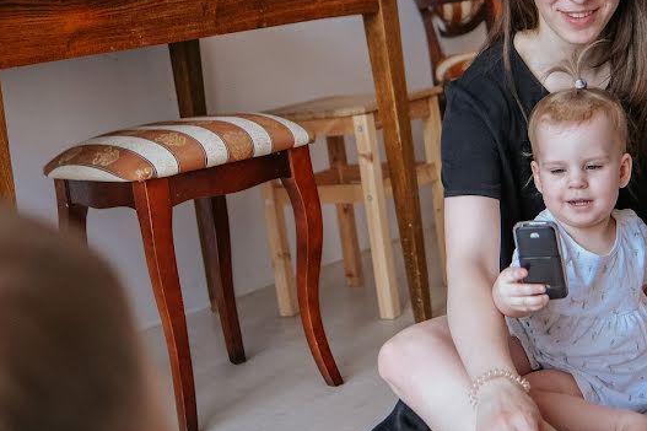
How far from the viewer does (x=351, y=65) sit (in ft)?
11.4

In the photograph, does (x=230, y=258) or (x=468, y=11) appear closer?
(x=230, y=258)

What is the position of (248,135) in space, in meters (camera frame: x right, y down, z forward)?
(-0.13, -0.14, 2.17)

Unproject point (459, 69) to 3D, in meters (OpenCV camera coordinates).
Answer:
(0.38, -0.40, 3.33)

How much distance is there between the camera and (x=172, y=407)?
236 cm

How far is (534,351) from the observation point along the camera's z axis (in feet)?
5.88

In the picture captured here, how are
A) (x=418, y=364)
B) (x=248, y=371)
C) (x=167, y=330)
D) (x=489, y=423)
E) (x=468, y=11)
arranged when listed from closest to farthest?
(x=489, y=423)
(x=418, y=364)
(x=167, y=330)
(x=248, y=371)
(x=468, y=11)

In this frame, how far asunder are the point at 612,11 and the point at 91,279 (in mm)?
1382

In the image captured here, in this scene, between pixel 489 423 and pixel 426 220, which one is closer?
pixel 489 423

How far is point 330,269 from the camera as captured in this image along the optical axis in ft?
10.9

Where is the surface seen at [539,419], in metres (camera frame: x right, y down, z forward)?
(0.26, 0.25, 1.48)

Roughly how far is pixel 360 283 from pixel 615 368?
1399mm

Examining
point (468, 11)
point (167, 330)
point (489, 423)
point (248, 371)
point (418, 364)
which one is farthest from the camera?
point (468, 11)

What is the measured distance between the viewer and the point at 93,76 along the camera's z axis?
9.37 feet

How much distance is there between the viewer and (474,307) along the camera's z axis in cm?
164

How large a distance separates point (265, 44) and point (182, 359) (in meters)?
1.36

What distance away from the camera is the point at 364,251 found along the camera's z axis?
3.50 meters

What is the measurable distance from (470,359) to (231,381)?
917 mm

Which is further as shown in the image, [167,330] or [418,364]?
[167,330]

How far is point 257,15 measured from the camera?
7.26ft

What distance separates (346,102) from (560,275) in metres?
1.36

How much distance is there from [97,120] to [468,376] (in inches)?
58.7

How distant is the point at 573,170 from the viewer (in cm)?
166
